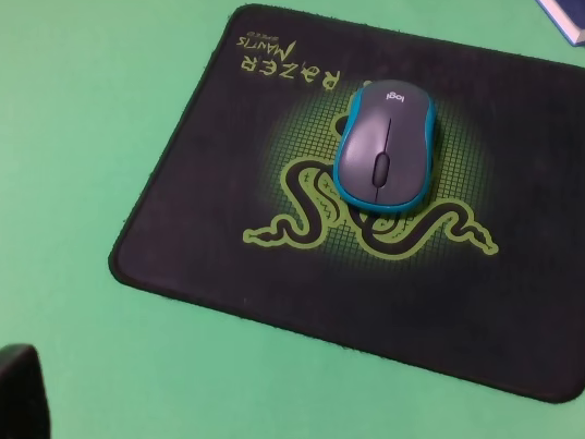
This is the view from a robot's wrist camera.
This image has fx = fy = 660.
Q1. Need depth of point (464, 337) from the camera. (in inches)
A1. about 14.5 in

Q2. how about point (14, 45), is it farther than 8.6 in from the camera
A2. yes

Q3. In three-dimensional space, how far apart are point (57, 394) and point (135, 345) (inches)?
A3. about 10.9 in

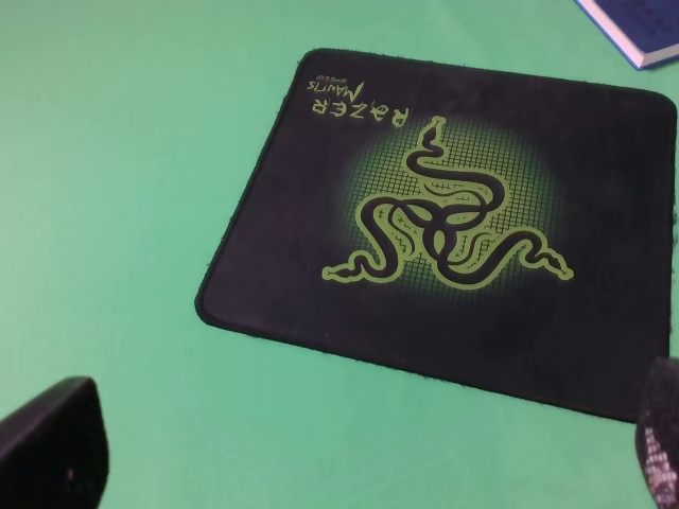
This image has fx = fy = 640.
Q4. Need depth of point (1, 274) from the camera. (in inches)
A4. about 16.5 in

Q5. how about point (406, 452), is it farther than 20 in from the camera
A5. no

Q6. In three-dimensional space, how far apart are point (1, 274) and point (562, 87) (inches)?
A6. about 16.1 in

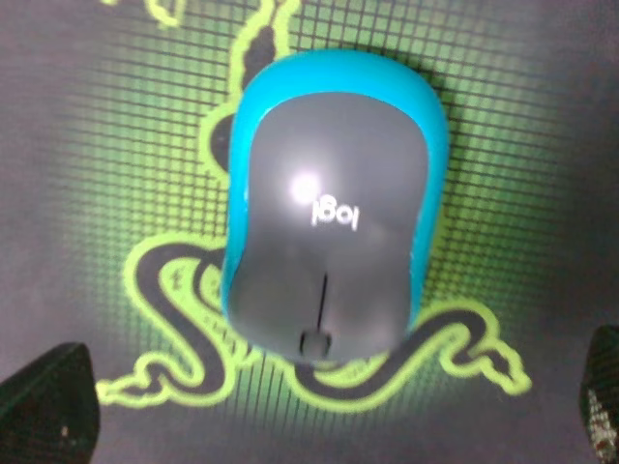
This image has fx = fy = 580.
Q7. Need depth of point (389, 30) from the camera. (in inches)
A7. about 5.9 in

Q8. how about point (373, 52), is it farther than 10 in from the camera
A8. no

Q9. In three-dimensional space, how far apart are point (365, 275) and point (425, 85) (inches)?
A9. about 1.9 in

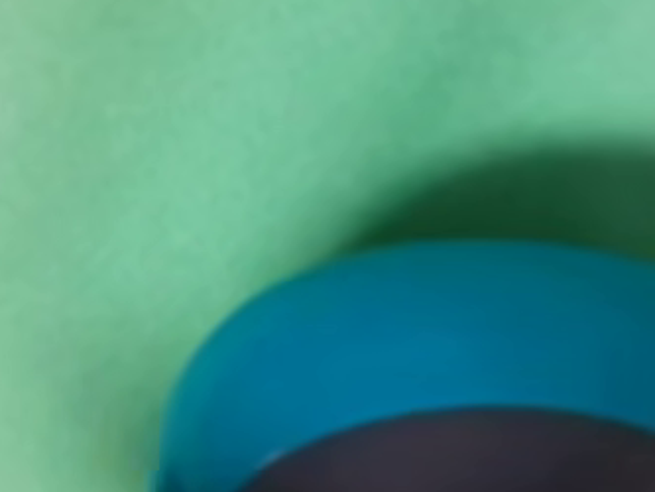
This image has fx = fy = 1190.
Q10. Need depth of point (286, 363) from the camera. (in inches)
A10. about 3.5 in

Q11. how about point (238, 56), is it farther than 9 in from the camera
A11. no

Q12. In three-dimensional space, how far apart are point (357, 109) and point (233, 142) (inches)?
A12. about 0.5 in

